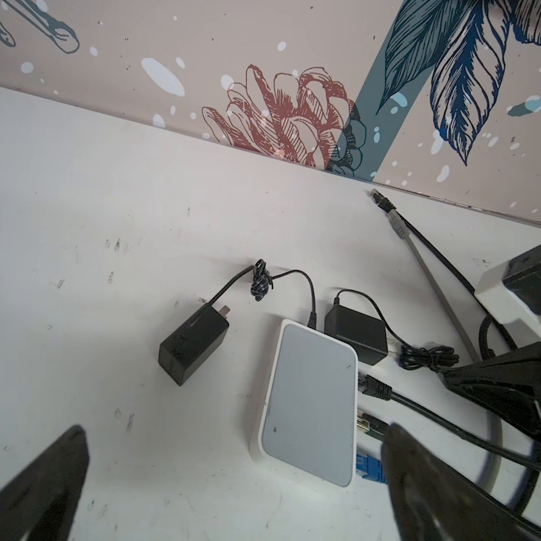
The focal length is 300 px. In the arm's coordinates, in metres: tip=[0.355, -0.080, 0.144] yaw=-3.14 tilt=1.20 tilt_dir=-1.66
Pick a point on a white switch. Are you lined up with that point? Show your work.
White switch: at (310, 402)
Spot straight below the gripper: (179, 496)
Gap right in the picture: about 0.088 m
Gap up in the picture: about 0.053 m
Picture right, in the arm's axes = (cos(yaw), sin(yaw)) = (cos(-3.14), sin(-3.14)) = (-1.000, -0.002)
Picture up, in the arm's axes = (-sin(yaw), cos(yaw)) = (0.002, -1.000)
Move = gap right * picture right + gap up * picture up = 0.088 * (-1.000, -0.002) + 0.053 * (0.002, -1.000) = (-0.088, -0.053) m
Target = tip + move = (0.355, -0.080) + (-0.088, -0.053) = (0.267, -0.133) m
Length of the move = sqrt((-0.088)^2 + (-0.053)^2) = 0.103 m
Lined up (within 0.02 m)? 0.103 >= 0.02, so no
